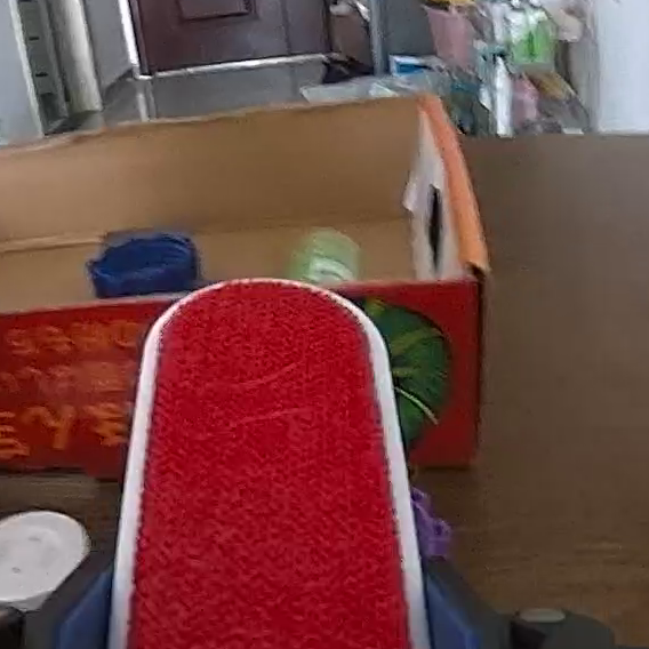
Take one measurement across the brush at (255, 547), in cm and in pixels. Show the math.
Actual size ≈ 4.7 cm
Edge pixels: (118, 537), (420, 559)
Size in pixels = sqrt((420 - 118)^2 + (559 - 537)^2) = 303 px
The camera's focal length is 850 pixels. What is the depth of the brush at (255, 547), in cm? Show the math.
Distance from the camera = focal length * actual size / size in pixels = 850 * 4.7 / 303 = 13.2 cm
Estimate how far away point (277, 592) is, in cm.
12.3
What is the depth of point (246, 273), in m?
0.428
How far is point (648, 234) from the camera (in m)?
0.415
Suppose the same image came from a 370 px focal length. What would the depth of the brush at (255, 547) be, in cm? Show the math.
Distance from the camera = focal length * actual size / size in pixels = 370 * 4.7 / 303 = 5.7 cm
